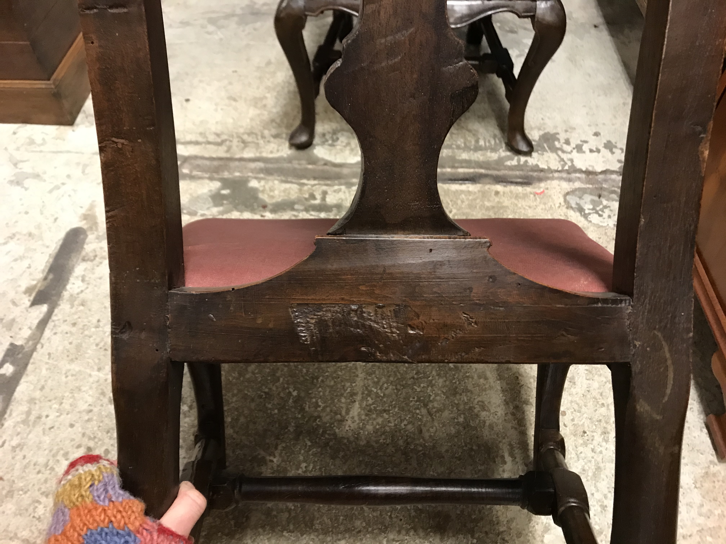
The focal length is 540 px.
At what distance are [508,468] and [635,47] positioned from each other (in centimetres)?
196

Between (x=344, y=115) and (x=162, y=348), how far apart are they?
29cm

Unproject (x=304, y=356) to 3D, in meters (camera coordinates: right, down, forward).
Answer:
(-0.06, 0.08, 0.54)

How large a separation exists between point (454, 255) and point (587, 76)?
75.1 inches

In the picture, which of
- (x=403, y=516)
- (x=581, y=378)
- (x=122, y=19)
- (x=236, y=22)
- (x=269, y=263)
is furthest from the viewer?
(x=236, y=22)

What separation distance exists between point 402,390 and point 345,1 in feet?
3.38

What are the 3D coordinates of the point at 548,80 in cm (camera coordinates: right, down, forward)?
(71, -74, 207)

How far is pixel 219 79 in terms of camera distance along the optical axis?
2031 mm

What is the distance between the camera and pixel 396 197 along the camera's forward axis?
515mm

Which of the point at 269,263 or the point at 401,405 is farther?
the point at 401,405

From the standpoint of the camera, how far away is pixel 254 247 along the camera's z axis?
686mm

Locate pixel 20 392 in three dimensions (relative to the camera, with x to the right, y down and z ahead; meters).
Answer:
(-0.75, 0.26, 1.18)

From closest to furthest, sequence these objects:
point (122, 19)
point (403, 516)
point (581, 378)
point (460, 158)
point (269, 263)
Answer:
point (122, 19) < point (269, 263) < point (403, 516) < point (581, 378) < point (460, 158)

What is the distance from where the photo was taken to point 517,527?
1.00 metres

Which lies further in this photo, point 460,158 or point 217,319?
point 460,158

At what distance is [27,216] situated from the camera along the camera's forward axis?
154 centimetres

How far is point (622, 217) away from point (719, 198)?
3.01 ft

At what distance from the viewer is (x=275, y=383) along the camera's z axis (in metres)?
1.20

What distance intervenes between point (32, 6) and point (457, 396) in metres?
1.77

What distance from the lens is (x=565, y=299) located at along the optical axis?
524 mm

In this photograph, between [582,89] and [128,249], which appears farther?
[582,89]

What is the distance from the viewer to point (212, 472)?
869mm

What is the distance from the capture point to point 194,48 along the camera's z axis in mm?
2168
